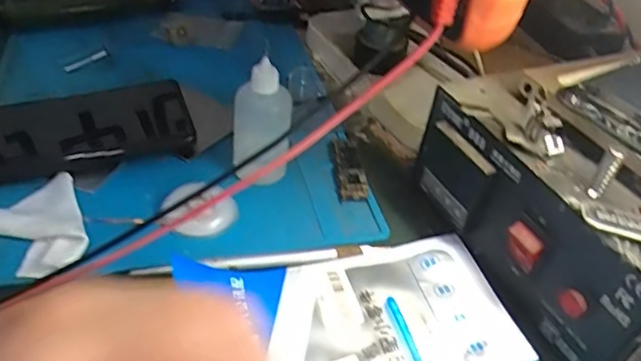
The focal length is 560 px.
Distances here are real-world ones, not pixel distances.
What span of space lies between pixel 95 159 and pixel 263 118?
0.110 metres

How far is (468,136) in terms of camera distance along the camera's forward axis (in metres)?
0.305

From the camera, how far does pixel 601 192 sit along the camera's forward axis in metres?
0.259

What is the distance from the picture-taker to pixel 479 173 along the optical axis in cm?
29.9

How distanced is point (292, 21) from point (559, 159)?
1.082 ft

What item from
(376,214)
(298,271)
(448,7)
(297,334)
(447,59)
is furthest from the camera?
(447,59)

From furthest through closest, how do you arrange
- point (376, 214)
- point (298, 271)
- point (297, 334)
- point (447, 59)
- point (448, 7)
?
point (447, 59) > point (376, 214) > point (298, 271) > point (297, 334) > point (448, 7)

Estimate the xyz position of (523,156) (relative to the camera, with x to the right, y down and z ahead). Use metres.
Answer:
(0.100, -0.012, 0.278)

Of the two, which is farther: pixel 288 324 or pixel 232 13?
pixel 232 13

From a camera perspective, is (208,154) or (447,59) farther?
(447,59)

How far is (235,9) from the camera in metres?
0.520

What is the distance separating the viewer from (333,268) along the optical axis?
1.036 ft

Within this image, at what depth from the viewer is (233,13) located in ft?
1.711

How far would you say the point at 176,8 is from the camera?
20.44 inches

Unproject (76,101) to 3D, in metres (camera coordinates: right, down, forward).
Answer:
(-0.173, -0.057, 0.400)

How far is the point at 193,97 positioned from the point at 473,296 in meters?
0.246

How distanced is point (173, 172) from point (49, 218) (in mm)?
77

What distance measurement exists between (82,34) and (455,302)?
35.2cm

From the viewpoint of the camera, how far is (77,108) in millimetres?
406

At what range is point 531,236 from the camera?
0.276 metres

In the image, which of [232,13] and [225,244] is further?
[232,13]

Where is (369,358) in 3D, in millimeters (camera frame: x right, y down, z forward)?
(24, 87, 276)

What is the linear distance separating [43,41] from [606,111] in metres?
0.418
